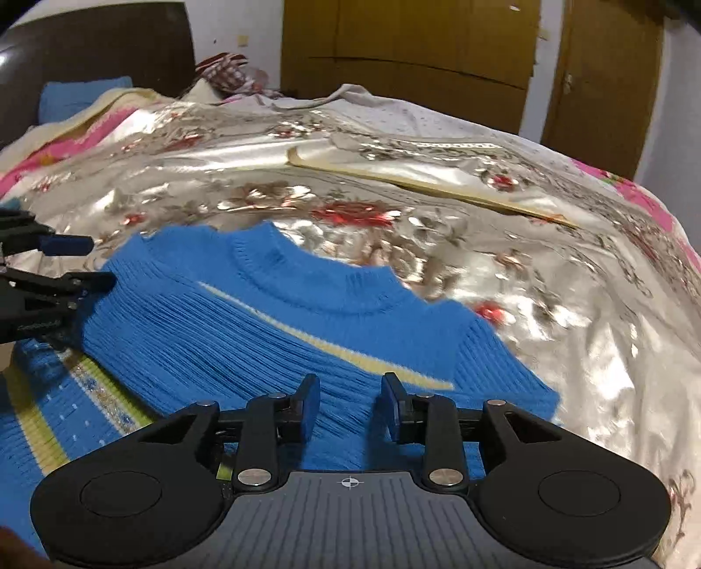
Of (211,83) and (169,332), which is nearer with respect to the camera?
(169,332)

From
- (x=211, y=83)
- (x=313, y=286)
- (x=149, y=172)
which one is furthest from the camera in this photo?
(x=211, y=83)

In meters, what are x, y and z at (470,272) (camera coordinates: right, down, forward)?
(0.106, -0.026, 0.276)

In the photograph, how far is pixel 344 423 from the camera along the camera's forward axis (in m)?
0.140

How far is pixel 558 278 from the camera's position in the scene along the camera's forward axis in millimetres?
262

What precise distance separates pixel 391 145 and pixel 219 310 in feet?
1.762

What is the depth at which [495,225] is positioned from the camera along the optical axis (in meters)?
0.362

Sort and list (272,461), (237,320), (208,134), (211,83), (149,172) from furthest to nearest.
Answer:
(211,83)
(208,134)
(149,172)
(237,320)
(272,461)

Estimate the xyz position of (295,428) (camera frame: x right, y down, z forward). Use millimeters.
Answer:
(-16, 36, 88)

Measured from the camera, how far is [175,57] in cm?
97.6

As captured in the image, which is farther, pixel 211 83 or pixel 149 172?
pixel 211 83

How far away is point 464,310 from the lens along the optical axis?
22.7 centimetres

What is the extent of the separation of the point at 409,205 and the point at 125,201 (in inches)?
15.07

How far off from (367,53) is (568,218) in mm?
1957

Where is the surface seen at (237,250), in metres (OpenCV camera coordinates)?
(-0.096, -0.044, 0.265)

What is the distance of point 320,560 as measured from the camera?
37 mm

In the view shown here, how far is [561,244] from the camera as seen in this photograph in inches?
12.50

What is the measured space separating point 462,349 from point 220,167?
44.2 cm

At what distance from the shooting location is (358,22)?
153.5cm

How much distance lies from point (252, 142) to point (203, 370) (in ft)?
1.597

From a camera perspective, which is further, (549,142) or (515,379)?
(549,142)

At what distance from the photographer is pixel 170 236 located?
276 mm

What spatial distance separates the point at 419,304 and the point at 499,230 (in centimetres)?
18.1
